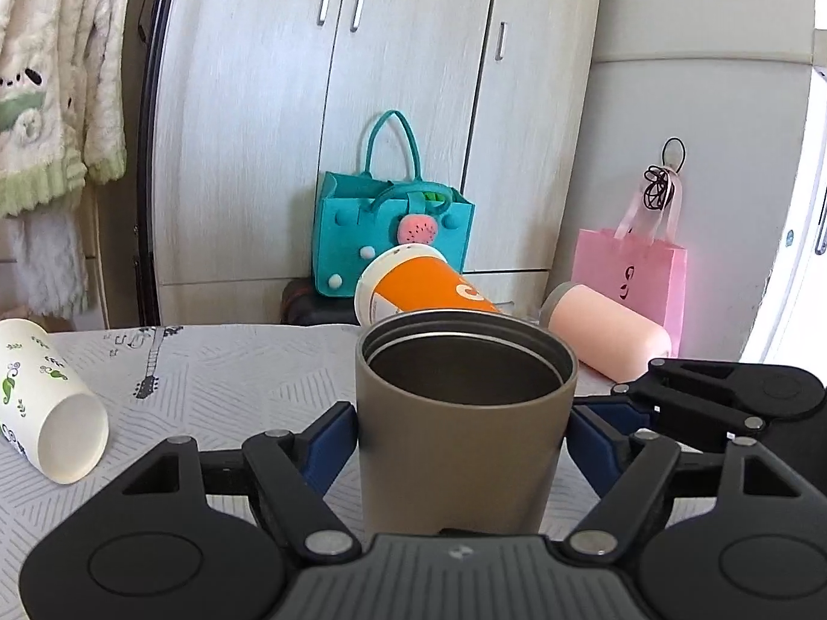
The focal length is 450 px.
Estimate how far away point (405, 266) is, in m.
0.33
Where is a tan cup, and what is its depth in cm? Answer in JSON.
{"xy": [470, 436], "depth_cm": 11.7}
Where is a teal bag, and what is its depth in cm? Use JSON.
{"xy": [360, 211], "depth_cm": 75.3}
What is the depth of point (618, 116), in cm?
106.0
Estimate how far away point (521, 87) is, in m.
1.02
